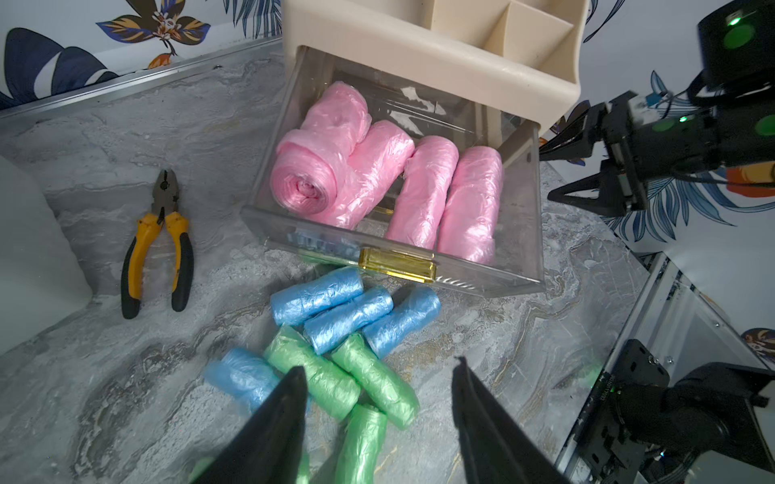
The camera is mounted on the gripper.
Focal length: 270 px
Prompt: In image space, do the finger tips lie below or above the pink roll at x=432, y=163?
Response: Below

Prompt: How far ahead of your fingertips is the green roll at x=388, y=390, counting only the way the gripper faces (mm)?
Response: 122

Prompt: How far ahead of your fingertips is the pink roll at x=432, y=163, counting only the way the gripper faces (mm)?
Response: 142

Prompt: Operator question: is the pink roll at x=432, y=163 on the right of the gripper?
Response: Yes

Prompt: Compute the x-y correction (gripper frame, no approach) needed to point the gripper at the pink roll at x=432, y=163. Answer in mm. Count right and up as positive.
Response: (38, 37)

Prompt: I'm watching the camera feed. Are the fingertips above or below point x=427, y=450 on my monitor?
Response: Above

